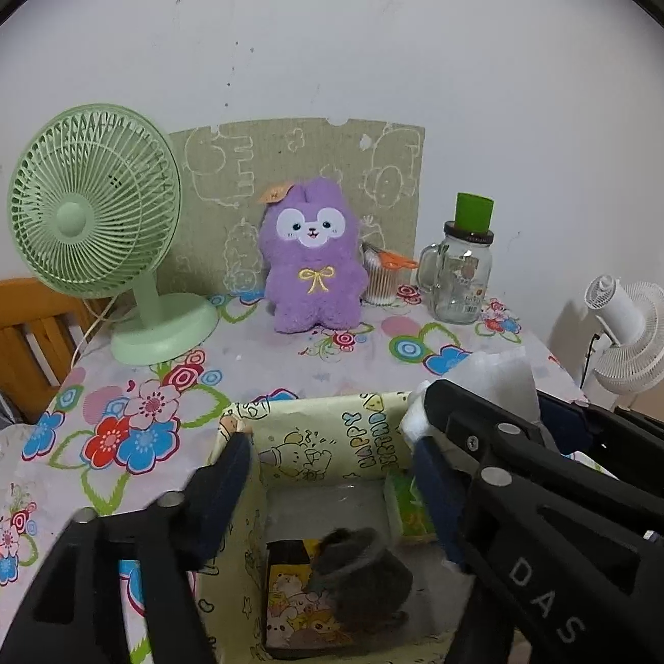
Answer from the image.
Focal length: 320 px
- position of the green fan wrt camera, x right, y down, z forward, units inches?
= [-8.1, -5.7, 7.5]
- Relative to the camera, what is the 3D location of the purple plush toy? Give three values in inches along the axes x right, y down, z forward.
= [-1.1, -6.0, 14.9]
